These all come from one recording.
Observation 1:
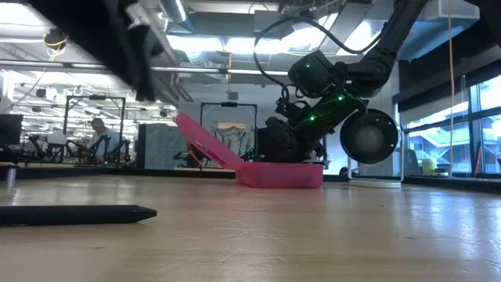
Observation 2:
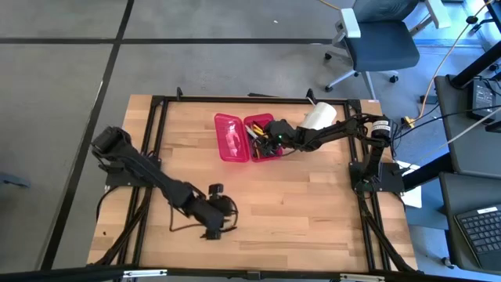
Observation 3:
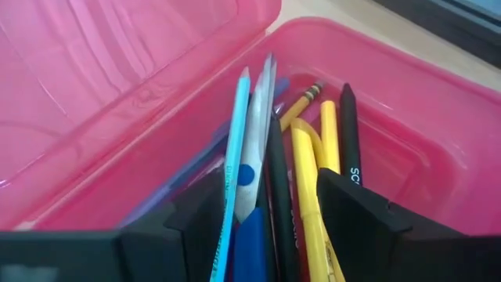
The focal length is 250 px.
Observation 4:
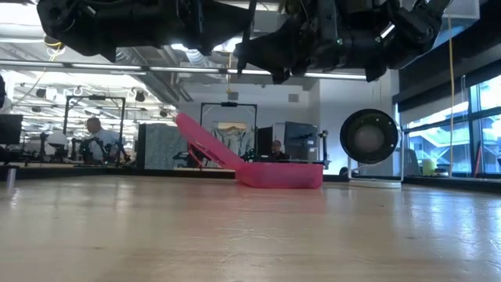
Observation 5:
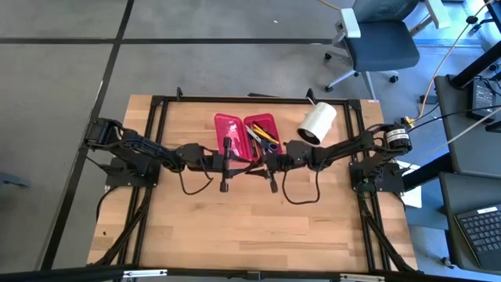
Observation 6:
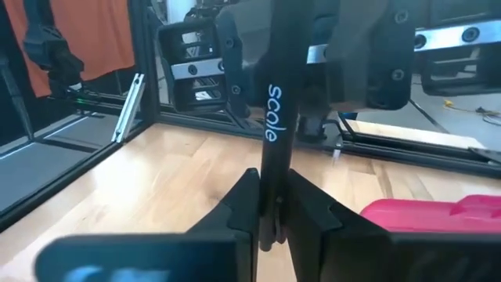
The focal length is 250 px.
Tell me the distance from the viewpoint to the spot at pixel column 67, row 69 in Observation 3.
20.7cm.

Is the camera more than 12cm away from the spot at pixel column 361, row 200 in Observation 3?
No.

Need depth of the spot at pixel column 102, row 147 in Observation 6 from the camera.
45.4cm.

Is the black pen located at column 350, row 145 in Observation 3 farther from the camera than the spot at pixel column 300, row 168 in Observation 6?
No.

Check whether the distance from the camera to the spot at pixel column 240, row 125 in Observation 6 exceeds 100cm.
No.

